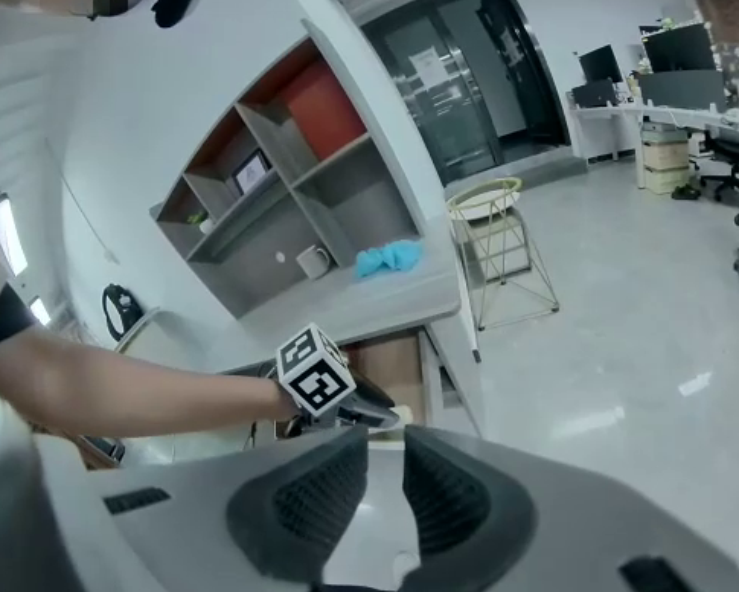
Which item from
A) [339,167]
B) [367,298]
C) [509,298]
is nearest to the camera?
[367,298]

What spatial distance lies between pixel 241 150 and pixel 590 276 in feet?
5.72

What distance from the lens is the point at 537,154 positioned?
2.30 m

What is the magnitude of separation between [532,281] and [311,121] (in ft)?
4.51

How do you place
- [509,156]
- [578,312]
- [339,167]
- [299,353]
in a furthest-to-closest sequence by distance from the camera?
1. [509,156]
2. [578,312]
3. [339,167]
4. [299,353]

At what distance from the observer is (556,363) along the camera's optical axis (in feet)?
2.54

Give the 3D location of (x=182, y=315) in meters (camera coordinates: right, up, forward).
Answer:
(-1.314, -0.111, 1.372)

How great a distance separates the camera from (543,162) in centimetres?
230.2

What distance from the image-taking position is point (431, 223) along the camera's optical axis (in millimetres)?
623

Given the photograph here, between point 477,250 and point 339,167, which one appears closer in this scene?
point 339,167

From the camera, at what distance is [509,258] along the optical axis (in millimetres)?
1385

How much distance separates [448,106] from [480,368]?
3.14 metres

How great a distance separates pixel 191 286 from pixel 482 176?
3290 mm

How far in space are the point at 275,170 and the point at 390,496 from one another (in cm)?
117.8

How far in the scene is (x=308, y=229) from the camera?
78.8 cm

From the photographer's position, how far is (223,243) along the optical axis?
880 millimetres

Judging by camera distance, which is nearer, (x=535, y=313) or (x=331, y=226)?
(x=331, y=226)

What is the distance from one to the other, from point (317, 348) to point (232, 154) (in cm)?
81.3

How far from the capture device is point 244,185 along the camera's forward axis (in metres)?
0.71

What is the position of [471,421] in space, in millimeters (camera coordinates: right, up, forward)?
(303, -375, 586)

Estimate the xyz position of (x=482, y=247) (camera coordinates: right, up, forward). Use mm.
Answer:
(678, 300, 1285)

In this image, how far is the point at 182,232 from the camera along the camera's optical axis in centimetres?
83.4
